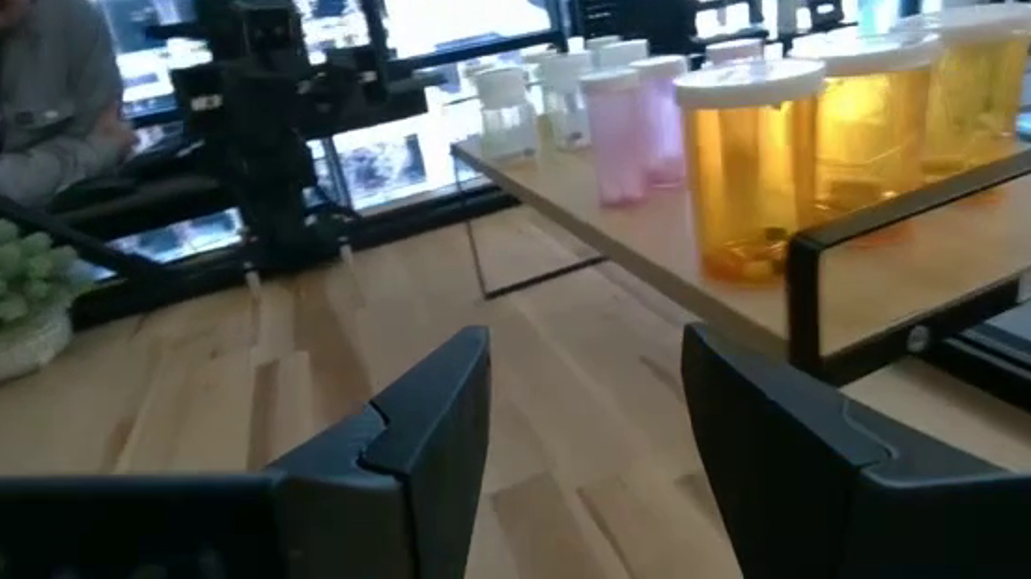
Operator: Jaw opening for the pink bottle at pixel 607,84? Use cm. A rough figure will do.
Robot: 2 centimetres
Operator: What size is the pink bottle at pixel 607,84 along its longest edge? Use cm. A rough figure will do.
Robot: 6 centimetres
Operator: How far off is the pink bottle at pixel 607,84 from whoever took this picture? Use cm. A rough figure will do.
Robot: 27 centimetres
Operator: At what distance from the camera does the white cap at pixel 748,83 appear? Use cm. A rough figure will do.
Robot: 18 centimetres
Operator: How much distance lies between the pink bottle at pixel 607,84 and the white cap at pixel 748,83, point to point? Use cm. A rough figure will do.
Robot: 10 centimetres
